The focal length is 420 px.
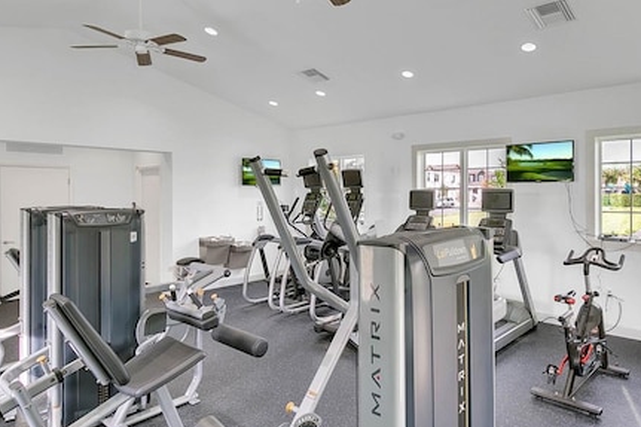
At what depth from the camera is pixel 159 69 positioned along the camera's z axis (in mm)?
6362

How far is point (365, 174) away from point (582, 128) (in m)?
3.28

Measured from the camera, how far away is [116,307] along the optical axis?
3.08m

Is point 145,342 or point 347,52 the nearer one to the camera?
point 145,342

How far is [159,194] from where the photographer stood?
23.2 feet

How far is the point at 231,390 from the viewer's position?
3.51 meters

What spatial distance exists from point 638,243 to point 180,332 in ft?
14.5

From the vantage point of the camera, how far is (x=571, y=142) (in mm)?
4409

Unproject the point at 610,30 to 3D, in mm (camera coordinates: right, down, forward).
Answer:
(2427, -1532, 3194)

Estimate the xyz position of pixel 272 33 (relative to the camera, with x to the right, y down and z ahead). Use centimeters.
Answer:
(-48, -193, 454)

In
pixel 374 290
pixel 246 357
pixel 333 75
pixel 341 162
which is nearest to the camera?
pixel 374 290

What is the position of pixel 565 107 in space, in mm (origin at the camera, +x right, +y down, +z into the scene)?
(2807, -1207, 4466)

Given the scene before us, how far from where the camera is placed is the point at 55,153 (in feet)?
22.3

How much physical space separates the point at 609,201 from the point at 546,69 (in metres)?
1.64

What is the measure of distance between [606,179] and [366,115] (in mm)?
3431

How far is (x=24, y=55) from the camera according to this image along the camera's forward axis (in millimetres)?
5297

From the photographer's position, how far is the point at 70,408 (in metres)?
3.02

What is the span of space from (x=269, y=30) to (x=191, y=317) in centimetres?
313

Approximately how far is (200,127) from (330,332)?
3.99 meters

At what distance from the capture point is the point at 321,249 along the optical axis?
4675 mm

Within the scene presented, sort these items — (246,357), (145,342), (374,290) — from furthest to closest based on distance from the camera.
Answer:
(246,357), (145,342), (374,290)

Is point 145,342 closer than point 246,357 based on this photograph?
Yes
